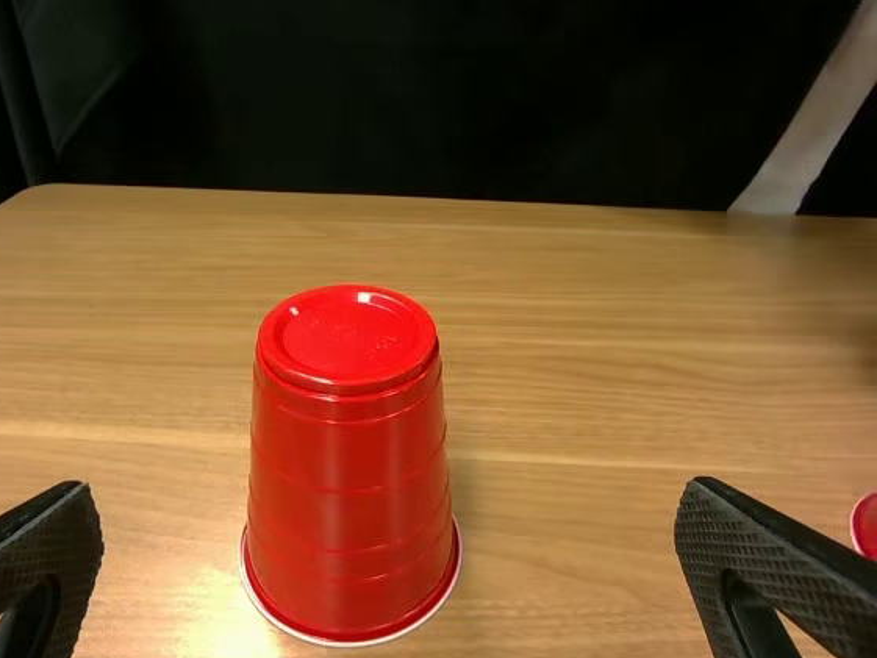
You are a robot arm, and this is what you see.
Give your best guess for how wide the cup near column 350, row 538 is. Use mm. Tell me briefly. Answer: The width across the cup near column 350, row 538 works out to 68 millimetres.
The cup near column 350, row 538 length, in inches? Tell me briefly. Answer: The length of the cup near column 350, row 538 is about 5.3 inches.
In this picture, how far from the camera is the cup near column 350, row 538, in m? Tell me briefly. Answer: The distance from the camera to the cup near column 350, row 538 is 0.204 metres.
